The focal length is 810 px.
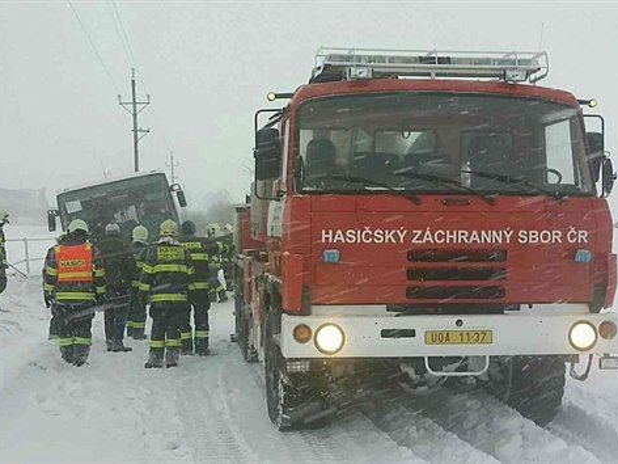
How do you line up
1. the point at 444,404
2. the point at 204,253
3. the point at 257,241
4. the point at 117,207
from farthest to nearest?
the point at 117,207 > the point at 204,253 > the point at 257,241 > the point at 444,404

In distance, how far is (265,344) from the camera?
296 inches

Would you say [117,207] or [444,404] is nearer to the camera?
[444,404]

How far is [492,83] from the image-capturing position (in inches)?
262

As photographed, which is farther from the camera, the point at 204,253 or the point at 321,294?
the point at 204,253

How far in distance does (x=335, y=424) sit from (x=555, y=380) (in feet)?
6.33

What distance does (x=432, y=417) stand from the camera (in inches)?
290

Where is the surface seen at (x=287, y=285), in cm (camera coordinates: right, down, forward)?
(-16, 39, 592)

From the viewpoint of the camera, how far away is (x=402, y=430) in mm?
6871

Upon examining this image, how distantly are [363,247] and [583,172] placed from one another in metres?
1.92

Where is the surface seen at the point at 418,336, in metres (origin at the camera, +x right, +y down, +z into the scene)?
(0.79, 0.75, 5.89)

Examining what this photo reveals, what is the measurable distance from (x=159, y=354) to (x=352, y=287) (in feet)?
15.8

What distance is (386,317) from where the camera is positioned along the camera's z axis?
5879 mm

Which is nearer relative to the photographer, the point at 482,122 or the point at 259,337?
the point at 482,122

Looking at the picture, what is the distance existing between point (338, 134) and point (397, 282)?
1264 millimetres

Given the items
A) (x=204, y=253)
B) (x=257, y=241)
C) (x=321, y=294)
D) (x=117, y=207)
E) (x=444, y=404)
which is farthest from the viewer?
(x=117, y=207)

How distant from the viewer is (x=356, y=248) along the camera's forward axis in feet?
19.6

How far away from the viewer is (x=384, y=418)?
24.2 ft

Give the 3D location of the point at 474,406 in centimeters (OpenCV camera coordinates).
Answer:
(152, 160, 751)

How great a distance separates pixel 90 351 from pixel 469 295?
6957mm

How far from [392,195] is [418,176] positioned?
312mm

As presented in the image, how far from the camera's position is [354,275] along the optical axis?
598 centimetres

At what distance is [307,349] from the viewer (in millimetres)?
5834
